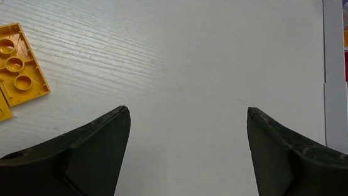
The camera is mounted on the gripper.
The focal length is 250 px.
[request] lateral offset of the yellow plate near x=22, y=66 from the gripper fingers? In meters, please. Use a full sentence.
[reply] Taken left-right from the claw, the yellow plate near x=22, y=66 is located 0.142 meters left.
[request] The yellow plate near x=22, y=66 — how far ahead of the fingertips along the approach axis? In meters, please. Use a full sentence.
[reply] The along-axis distance from the fingertips to the yellow plate near x=22, y=66 works out to 0.059 meters.
